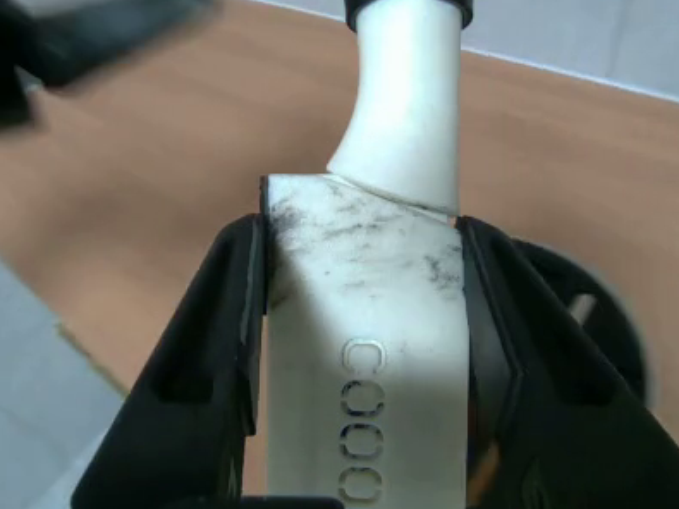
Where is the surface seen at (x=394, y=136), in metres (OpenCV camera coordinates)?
(0.014, -0.030, 0.142)

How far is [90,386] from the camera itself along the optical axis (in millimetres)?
1250

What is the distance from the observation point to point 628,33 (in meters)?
0.63

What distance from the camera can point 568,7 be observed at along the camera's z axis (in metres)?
0.65

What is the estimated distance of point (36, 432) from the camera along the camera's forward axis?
120.3cm

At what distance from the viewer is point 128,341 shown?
576 mm

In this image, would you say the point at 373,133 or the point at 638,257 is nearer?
the point at 373,133

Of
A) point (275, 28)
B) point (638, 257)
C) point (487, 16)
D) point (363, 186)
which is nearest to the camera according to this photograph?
point (363, 186)

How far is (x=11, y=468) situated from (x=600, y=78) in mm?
1325

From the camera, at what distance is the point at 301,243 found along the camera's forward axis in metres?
0.14

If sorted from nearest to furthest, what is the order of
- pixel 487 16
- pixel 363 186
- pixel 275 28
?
pixel 363 186 < pixel 487 16 < pixel 275 28

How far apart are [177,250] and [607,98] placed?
1.796 feet

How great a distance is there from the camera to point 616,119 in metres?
0.68

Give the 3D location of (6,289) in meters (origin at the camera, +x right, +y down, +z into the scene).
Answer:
(-0.617, 0.066, 1.022)

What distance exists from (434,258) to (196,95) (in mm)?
845

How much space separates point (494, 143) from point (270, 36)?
503 millimetres

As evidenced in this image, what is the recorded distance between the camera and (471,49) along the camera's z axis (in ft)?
2.55

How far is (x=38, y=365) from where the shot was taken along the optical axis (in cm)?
114.0

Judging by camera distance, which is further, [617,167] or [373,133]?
[617,167]

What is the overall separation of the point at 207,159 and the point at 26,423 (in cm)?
79.7

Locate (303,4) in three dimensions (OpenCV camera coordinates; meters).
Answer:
(-0.061, -0.422, 0.945)

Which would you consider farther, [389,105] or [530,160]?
[530,160]

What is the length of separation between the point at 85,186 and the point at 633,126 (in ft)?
2.34
